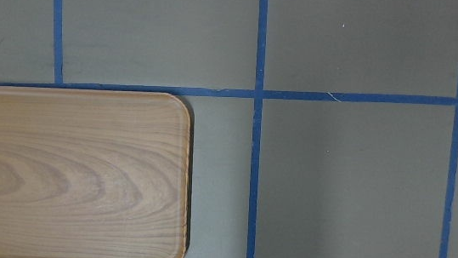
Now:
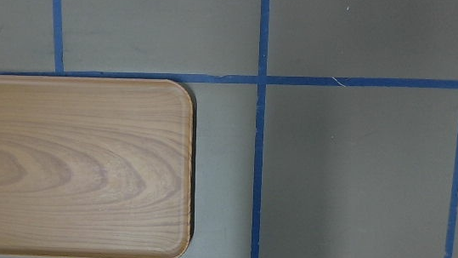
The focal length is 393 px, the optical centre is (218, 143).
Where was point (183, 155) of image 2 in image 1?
[180, 167]
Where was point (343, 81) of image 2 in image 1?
[339, 96]
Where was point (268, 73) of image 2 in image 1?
[264, 88]
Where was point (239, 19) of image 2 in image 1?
[236, 34]
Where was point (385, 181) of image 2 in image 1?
[379, 195]
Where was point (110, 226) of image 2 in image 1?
[107, 237]
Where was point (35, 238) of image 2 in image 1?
[31, 248]
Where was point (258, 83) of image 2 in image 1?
[255, 98]
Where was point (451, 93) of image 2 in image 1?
[444, 109]
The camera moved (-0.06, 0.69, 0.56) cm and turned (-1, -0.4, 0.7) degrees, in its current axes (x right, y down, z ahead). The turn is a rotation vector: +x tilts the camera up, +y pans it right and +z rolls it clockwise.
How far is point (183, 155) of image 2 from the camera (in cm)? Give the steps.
Match in image 1: (180, 167)
Lens distortion: small
Without the rotation = (180, 167) rotated by (1, 0.4, -0.7) degrees = (183, 161)
Disparity in y = 161 − 155 = 6 px, too small to triangulate
Depth by eye ≈ 48.0 cm
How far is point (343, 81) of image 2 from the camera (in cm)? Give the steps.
Match in image 1: (339, 96)
Lens distortion: small
Without the rotation = (339, 96) rotated by (1, 0.4, -0.7) degrees = (342, 87)
Disparity in y = 87 − 81 = 6 px, too small to triangulate
Depth by eye ≈ 46.8 cm
